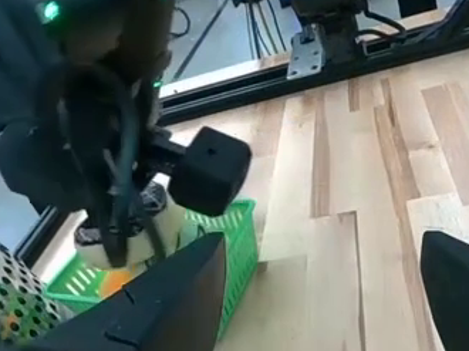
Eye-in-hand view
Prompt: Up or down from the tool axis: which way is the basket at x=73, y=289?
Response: Move the gripper down.

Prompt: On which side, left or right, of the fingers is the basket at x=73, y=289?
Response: Easy: left.

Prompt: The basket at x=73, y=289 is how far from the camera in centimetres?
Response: Depth: 37.1 centimetres.

